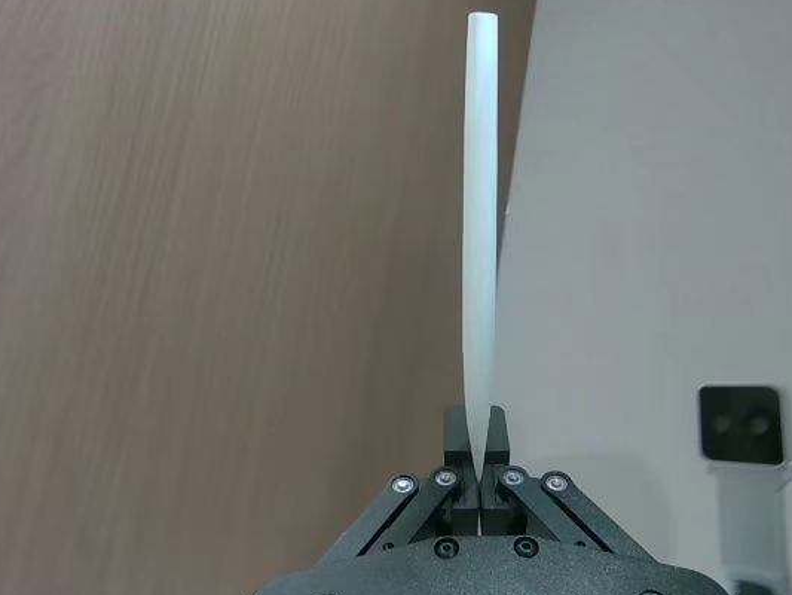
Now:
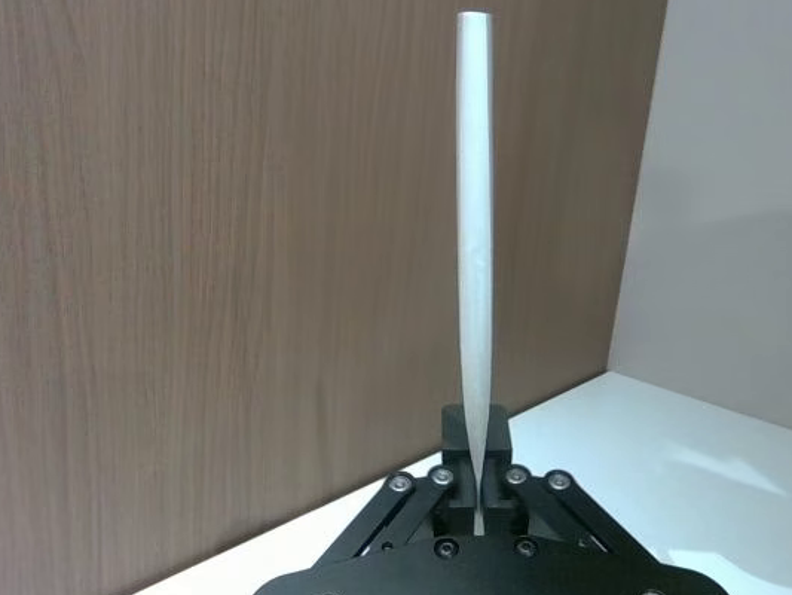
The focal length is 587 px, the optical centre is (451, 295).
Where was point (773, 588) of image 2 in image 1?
out of view
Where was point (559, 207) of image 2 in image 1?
[401, 450]
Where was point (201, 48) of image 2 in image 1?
[85, 352]
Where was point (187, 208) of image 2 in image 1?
[45, 485]
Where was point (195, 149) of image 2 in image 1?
[63, 433]
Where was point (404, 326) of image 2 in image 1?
[243, 575]
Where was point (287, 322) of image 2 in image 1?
[123, 582]
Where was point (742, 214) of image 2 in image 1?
[561, 453]
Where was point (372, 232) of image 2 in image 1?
[219, 490]
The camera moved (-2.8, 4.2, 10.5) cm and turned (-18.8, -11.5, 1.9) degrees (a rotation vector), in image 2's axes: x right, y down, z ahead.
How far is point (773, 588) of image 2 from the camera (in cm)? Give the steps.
Match in image 1: out of view, so can't triangulate
Depth by eye ≈ 42.1 cm
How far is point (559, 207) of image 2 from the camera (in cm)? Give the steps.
Match in image 1: (401, 450)
Lens distortion: small
With the camera's turn undone = (401, 450) rotated by (18.8, 11.5, -1.9) degrees = (522, 253)
Disparity in y = 253 - 207 = 46 px
Pixels from centre = 253 - 295 = -42 px
Depth = (focal length × move down - pixels from centre × move ahead) / disparity = (587 × 4.2 - (-42) × 10.5) / 46 = (2465.4 - (-441)) / 46 = 2906.4 / 46 = 63.2 cm
